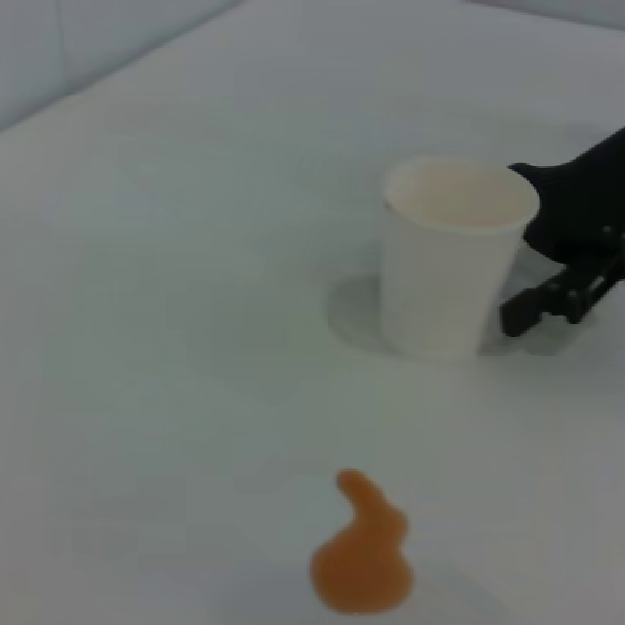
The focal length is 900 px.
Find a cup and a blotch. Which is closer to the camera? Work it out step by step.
Cup: pixel (455, 257), depth: about 40.0 cm
Blotch: pixel (362, 551), depth: about 35.3 cm
Comparison: 35.3 < 40.0
Closer: blotch
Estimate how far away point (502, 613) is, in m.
0.333
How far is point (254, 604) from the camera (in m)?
0.333
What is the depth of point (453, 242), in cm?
39.5
